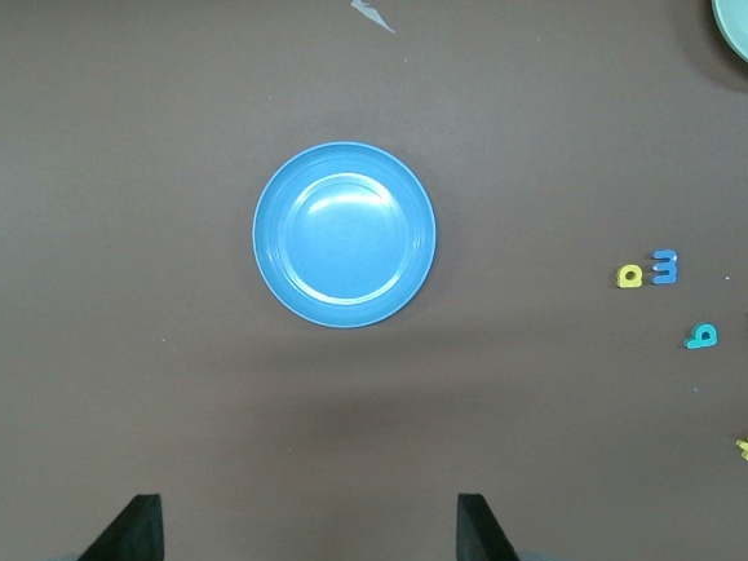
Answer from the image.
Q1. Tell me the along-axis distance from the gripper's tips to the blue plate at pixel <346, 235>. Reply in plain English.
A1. The remaining forward travel before the fingers are even with the blue plate at pixel <346, 235> is 40 centimetres.

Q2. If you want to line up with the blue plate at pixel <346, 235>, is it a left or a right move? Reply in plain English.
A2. Aligning the TCP with the blue plate at pixel <346, 235> requires a shift to the right.

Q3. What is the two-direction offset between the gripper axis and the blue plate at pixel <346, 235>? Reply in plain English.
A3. Aligning the claw with the blue plate at pixel <346, 235> in gripper coordinates takes 1 centimetre to the right and 12 centimetres up.

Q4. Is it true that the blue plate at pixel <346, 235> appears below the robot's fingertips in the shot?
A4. No.

